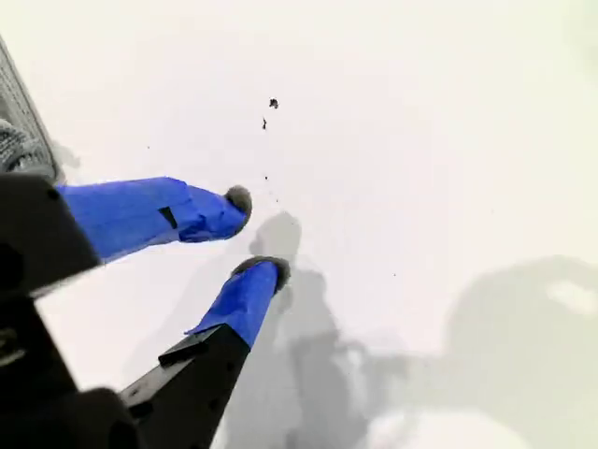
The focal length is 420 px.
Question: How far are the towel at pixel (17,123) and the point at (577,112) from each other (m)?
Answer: About 0.245 metres, straight-line.

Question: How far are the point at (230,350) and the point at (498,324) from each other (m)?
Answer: About 0.084 metres, straight-line.

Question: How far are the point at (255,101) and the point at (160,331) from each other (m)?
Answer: About 0.110 metres, straight-line.

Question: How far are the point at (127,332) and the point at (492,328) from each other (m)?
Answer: About 0.159 metres, straight-line.

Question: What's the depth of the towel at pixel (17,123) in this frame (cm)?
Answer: It's about 21.7 centimetres away.

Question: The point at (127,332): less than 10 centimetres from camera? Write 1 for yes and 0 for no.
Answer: 0

